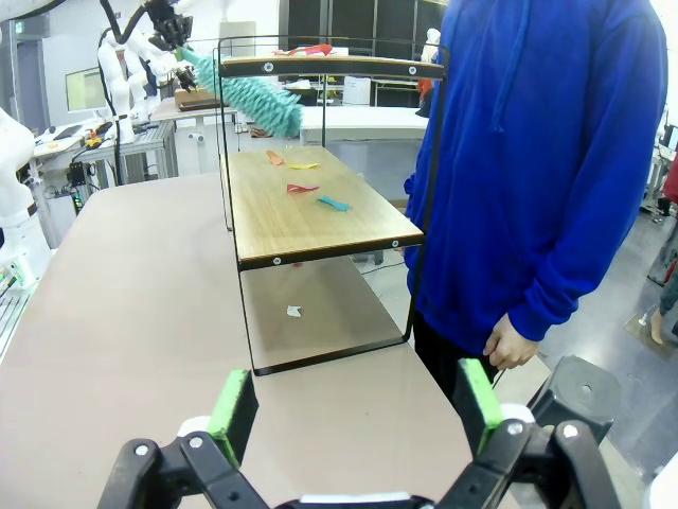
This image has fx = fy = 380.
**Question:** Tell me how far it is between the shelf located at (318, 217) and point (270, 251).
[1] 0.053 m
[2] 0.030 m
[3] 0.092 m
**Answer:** 3

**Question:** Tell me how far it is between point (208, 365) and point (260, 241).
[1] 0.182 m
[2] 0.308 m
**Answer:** 1

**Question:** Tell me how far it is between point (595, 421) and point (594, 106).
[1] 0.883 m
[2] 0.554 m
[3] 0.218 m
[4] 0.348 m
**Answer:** 1

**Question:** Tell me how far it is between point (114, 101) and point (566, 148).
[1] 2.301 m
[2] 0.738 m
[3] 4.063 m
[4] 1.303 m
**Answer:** 1

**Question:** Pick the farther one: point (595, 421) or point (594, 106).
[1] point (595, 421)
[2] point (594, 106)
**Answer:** 1

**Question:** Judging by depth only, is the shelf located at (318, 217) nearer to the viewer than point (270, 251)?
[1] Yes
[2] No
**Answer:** 2

